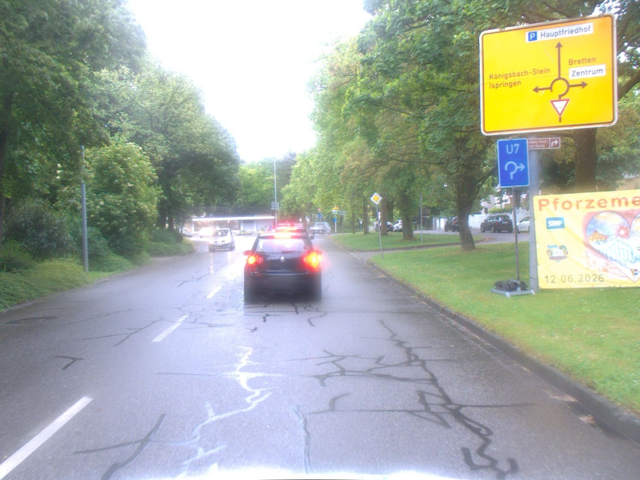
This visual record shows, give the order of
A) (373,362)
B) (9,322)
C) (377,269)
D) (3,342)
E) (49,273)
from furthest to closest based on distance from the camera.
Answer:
(377,269), (49,273), (9,322), (3,342), (373,362)

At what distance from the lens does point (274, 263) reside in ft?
44.8

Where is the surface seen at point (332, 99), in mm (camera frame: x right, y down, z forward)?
(819, -9080, 43560)

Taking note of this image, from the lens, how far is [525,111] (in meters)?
13.0

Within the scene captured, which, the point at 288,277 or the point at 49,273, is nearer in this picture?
the point at 288,277

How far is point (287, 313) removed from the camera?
12.0 metres

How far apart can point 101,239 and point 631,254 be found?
2075 cm

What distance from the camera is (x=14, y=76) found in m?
16.6

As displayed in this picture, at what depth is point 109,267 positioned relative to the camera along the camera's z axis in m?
26.7

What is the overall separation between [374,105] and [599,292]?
1072cm

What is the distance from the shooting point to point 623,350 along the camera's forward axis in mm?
7115

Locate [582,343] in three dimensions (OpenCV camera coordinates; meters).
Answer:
(3.02, 1.14, 7.49)

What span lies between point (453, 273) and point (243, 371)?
1238 centimetres

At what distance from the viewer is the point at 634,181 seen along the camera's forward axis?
61.8 meters

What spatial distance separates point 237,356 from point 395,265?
16.7 meters

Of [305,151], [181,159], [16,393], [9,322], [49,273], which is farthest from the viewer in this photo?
[305,151]

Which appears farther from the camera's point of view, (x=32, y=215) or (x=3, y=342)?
(x=32, y=215)

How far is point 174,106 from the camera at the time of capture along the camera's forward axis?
44.7 metres

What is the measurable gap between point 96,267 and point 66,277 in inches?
291

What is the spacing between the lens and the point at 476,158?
1154 inches

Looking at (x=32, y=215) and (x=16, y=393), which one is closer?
(x=16, y=393)

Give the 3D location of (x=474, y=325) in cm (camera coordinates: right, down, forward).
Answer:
(247, 130, 1038)

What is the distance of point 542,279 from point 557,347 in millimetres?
7843
